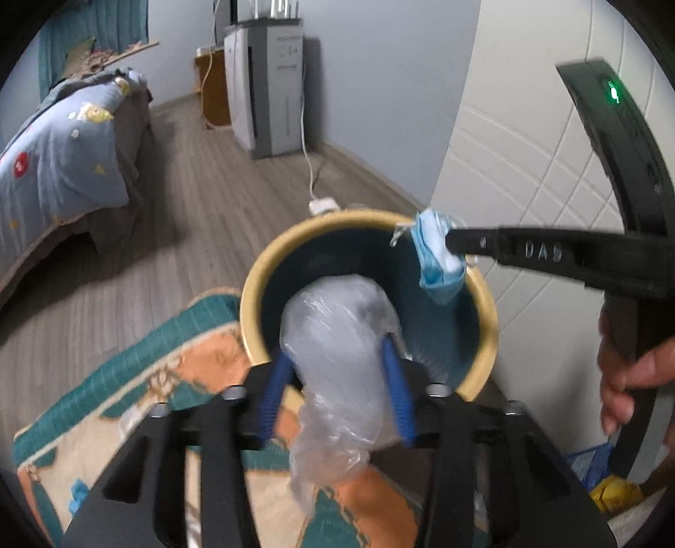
The round bin at (270, 270) or the grey cabinet at (270, 84), farther from camera? Use a full sentence.
Of the pair the round bin at (270, 270) and the grey cabinet at (270, 84), the one farther out is the grey cabinet.

what depth is pixel (274, 175) at
(in m) Use a full sentence.
The distance from the camera to pixel (274, 175) is 0.867 m.

Estimate how far from the lens pixel (252, 108) is. (in m) Use a full sentence.
The distance from the camera to pixel (252, 108) is 0.779 m.

Given 0.11 m, is pixel (209, 473) nearer the camera than that? Yes or no?
yes

